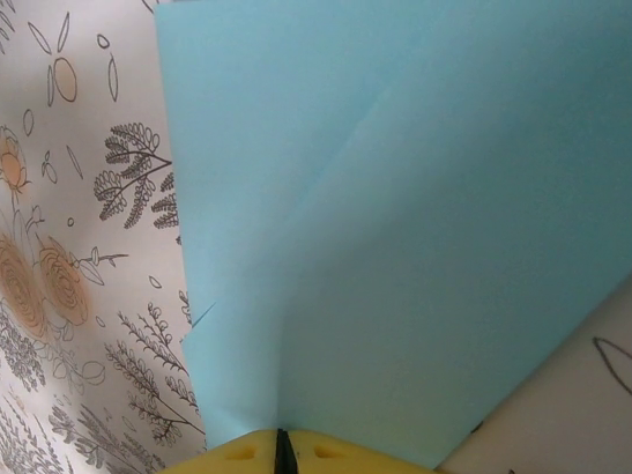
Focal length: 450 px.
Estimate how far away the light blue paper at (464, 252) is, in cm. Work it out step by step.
Actual span ≈ 3.7 cm
Endpoints: (336, 152), (567, 334)
Span in pixels = √((567 - 336)² + (334 - 152)²) = 294 px
Depth = focal length · actual span / span in pixels = 450 · 3.7 / 294 = 5.7 cm
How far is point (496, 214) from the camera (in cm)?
5.2
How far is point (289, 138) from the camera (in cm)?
6.7
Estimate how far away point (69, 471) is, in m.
0.213
